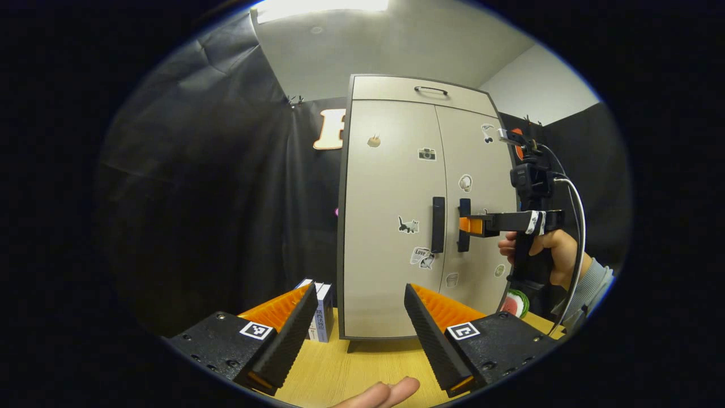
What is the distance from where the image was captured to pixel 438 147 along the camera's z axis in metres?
0.422

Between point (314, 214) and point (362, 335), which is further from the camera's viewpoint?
point (314, 214)

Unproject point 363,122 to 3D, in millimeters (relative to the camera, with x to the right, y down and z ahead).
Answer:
(6, -256, 438)

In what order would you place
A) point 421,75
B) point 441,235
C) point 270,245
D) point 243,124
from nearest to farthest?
point 441,235 < point 243,124 < point 270,245 < point 421,75

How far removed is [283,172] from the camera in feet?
2.874

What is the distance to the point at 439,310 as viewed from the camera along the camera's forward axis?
0.094 metres

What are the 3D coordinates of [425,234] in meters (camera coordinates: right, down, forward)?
(0.153, 0.076, 0.410)

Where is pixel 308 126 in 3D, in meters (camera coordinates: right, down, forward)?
(-0.306, -0.529, 0.928)

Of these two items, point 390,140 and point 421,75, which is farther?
point 421,75

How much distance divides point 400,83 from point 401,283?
26.47 inches

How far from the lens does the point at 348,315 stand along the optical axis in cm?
40.9

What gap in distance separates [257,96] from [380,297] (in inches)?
35.64

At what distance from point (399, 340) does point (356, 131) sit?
2.329ft

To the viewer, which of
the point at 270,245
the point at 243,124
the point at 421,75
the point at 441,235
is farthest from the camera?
the point at 421,75

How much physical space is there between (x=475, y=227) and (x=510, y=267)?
0.921 feet

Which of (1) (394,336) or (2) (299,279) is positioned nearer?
(1) (394,336)

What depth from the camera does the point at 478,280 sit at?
0.386 m

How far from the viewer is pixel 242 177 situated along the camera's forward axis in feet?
1.837

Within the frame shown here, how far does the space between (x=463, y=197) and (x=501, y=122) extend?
0.369 m

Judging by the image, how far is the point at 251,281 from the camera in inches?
23.67

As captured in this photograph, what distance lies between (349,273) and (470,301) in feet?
1.192

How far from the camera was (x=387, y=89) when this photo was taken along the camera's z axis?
0.449m

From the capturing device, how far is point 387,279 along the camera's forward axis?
16.15 inches
